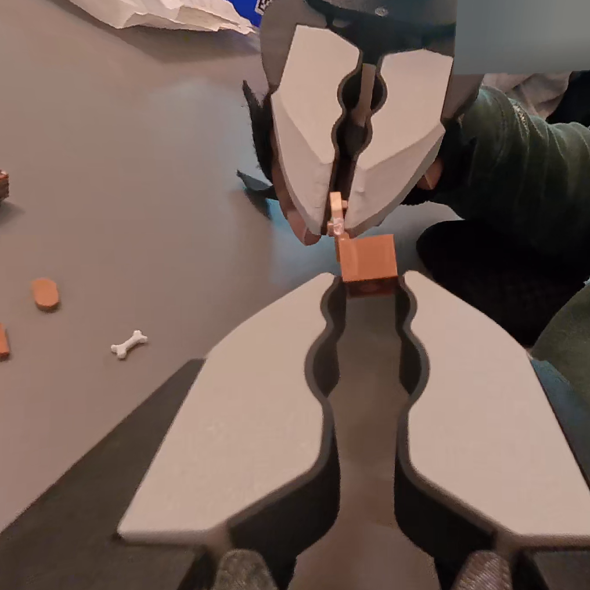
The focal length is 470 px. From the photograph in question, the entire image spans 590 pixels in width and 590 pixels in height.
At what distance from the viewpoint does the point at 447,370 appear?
0.287 ft

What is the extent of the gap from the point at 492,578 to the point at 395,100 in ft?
0.514

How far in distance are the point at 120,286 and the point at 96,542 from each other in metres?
0.177

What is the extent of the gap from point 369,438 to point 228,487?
15.6 cm

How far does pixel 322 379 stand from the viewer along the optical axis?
0.330 ft

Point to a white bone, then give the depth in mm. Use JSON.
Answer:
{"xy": [129, 343], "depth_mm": 205}

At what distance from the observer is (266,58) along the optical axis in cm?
17.9

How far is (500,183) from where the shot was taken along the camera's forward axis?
1.053ft

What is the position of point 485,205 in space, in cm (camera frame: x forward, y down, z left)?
(33.6, -6.8, -14.5)

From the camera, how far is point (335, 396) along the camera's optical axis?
22.6 centimetres

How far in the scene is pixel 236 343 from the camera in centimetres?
10.1

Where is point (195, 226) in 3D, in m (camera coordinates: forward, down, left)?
(0.283, -0.039, 0.053)

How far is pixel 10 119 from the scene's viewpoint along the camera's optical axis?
11.47 inches

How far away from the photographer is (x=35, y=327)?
0.660 feet

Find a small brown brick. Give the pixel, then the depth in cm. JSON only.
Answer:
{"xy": [368, 268], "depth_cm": 13.1}
